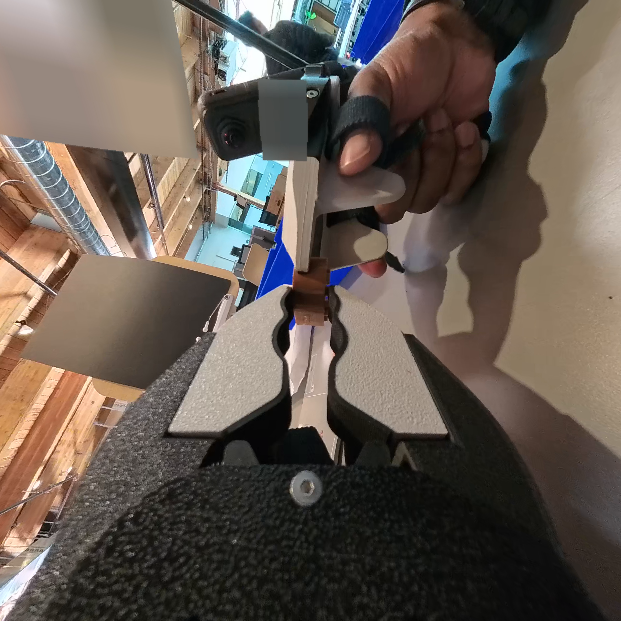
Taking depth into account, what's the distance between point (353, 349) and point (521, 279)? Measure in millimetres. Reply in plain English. From point (353, 349) to point (521, 279) it is 105 millimetres.
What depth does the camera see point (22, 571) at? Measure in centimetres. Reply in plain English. In camera coordinates, point (22, 571) has a depth of 357 centimetres.
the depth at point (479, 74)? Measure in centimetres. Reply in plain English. The distance from the camera to point (479, 74) is 16 centimetres.
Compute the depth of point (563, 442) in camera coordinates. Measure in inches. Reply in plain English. From the viewpoint of this photo, point (563, 442) is 4 inches away.
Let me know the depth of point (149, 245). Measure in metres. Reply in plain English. Relative to the camera, point (149, 245) sits at a depth of 4.02 metres.
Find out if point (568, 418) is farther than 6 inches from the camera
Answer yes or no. No
